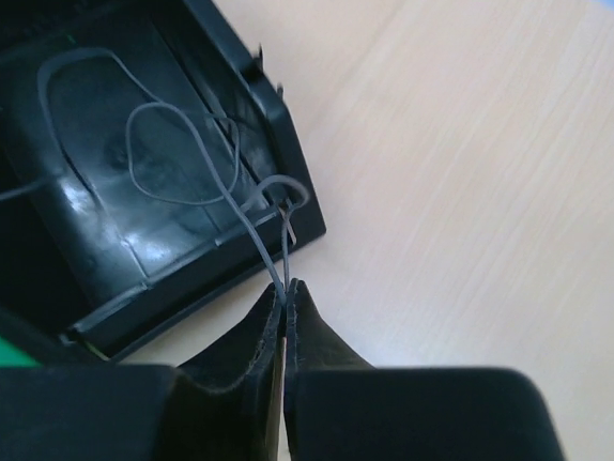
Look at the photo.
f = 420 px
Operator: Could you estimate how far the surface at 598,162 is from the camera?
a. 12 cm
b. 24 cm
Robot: b. 24 cm
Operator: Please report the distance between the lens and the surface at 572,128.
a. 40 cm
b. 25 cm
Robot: b. 25 cm
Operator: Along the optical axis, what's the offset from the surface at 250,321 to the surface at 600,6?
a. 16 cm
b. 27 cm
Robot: a. 16 cm
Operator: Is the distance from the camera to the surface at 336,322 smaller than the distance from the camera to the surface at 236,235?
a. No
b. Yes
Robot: a. No
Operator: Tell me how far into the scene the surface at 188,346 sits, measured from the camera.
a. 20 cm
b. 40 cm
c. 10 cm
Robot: a. 20 cm
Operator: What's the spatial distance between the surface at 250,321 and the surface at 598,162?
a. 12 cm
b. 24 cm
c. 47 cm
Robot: b. 24 cm
